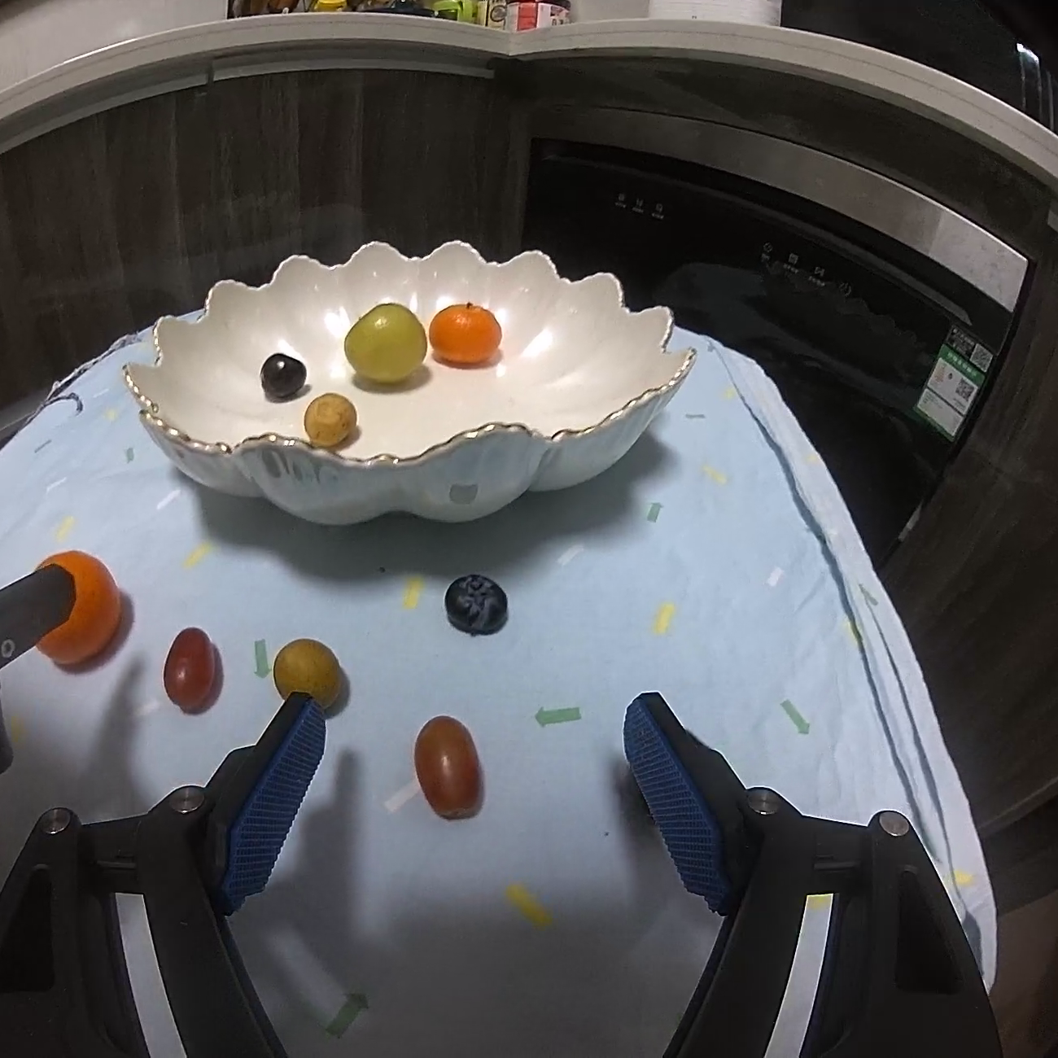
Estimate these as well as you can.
Determine which object is narrower in real life: the brown oval fruit near column 447, row 762 or the green fruit near column 387, row 343.
brown oval fruit
right or left: where does the white scalloped bowl near column 582, row 373 have to go to get to the green fruit near column 387, row 343?
left
Is the dark cherry near column 474, row 601 too wide relative to a 10 mm gripper opening?
Yes.
